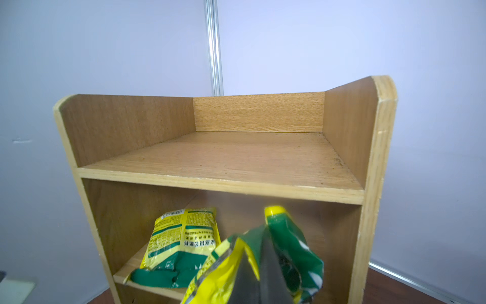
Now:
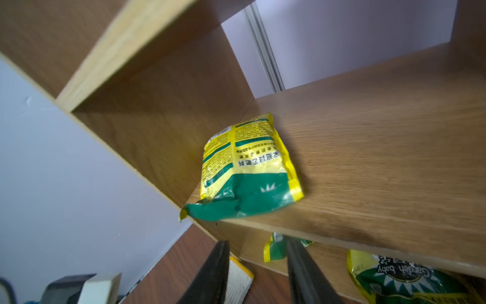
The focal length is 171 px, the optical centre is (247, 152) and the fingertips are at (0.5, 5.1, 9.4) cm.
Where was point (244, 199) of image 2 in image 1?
[181, 273]
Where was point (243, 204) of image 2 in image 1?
[179, 276]
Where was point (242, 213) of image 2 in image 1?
[176, 284]
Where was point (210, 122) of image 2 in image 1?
[167, 200]
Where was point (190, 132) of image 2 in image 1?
[149, 206]
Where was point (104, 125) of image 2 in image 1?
[95, 190]
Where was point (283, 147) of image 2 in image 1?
[218, 236]
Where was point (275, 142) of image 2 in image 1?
[213, 232]
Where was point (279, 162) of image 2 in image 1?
[213, 248]
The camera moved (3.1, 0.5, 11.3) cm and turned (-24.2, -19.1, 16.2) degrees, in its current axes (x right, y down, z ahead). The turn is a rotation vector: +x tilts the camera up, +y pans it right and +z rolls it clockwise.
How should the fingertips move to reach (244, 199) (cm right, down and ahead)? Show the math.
In image 1: (181, 273)
Lens distortion: small, but non-square pixels can throw off triangulation
Depth by eye: about 17.1 cm
Right of the camera: about -0.3 cm
Down from the camera: about 4.4 cm
Offset = (right, down, depth) - fingertips = (-0.3, 4.4, 17.1) - (0.5, 5.1, 9.4) = (-0.8, -0.7, 7.7) cm
If I closed now, would that point be between the fingertips? no
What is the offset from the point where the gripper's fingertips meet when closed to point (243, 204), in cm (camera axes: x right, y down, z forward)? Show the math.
In image 1: (179, 276)
Lens distortion: small, but non-square pixels can throw off triangulation
Depth by eye: about 16.8 cm
Right of the camera: about -0.4 cm
Down from the camera: about 4.7 cm
Offset = (right, down, depth) - fingertips = (-0.4, 4.7, 16.8) - (0.5, 5.1, 9.4) = (-0.9, -0.4, 7.4) cm
If I closed now, would that point be between the fingertips? no
